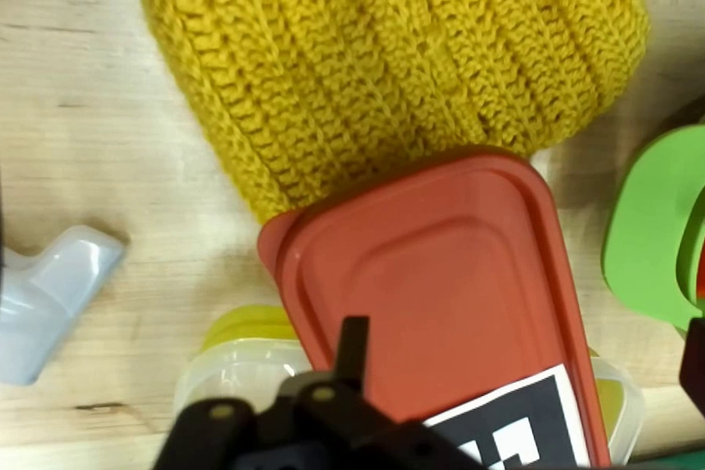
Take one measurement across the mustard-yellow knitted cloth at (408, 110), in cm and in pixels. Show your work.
Real size ≈ 19.2 cm
Edge pixels: (194, 110), (602, 110)
Apparent size = 602 - 194 = 408 px
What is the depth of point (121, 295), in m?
0.284
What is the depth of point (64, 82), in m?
0.239
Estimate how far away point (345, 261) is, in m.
0.219
